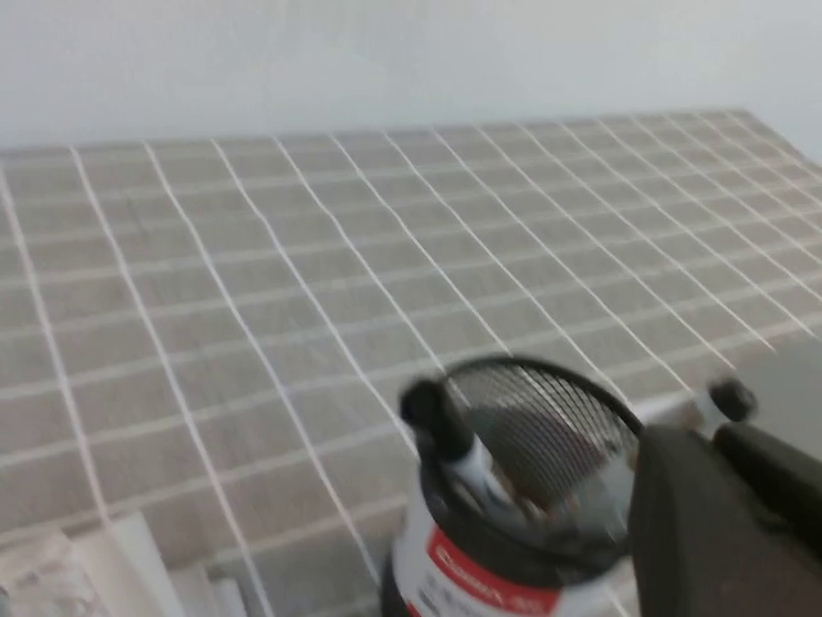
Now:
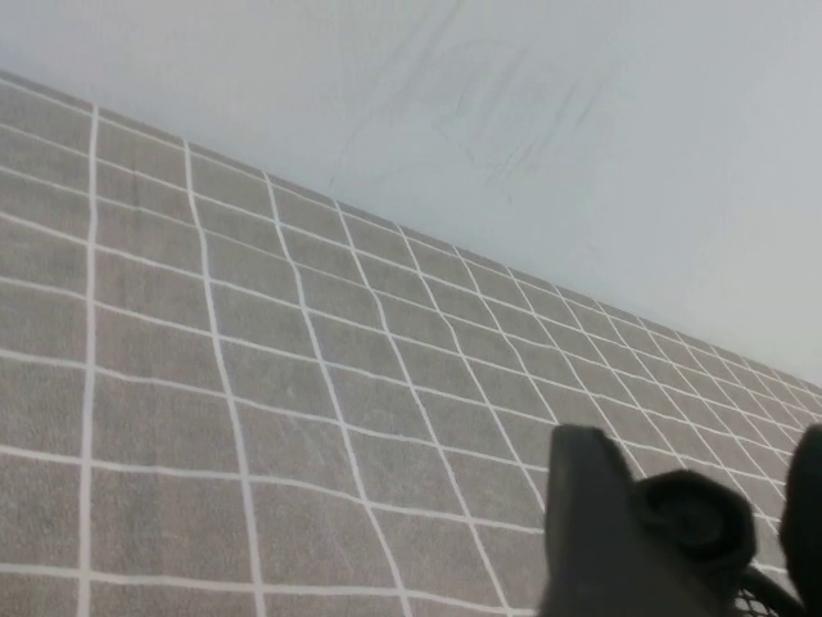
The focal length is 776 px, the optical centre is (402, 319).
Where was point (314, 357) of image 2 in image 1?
[299, 287]
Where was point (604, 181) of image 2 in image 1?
[485, 29]
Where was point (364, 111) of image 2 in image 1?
[268, 64]
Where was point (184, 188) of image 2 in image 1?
[162, 188]
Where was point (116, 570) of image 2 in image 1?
[227, 469]
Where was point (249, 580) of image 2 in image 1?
[303, 448]
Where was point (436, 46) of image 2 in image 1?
out of view
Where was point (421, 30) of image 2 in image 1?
out of view
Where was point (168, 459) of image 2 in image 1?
[231, 397]
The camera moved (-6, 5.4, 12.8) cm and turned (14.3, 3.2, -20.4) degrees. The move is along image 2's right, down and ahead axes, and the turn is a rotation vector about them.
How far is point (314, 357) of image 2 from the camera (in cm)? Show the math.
In image 1: (299, 287)
Lens distortion: small
With the camera's turn undone = (299, 287) rotated by (-14.3, -3.2, 20.4) degrees = (237, 436)
Disparity in y = 436 − 357 = 79 px
Pixels from centre = 436 − 319 = 117 px
Depth = (focal length × move down − pixels from centre × move ahead) / disparity = (776 × 5.4 − 117 × 12.8) / 79 = (4190.4 − 1497.6) / 79 = 2692.8 / 79 = 34.1 cm
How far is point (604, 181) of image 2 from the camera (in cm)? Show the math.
In image 1: (485, 29)
Lens distortion: small
With the camera's turn undone = (485, 29) rotated by (-14.3, -3.2, 20.4) degrees = (496, 268)
Disparity in x = 496 − 604 = -108 px
Pixels from centre = 496 − 402 = 94 px
Depth = (focal length × move right − pixels from centre × move ahead) / disparity = (776 × (-6) − 94 × 12.8) / (-108) = (-4656 − 1203.2) / (-108) = -5859.2 / (-108) = 54.3 cm
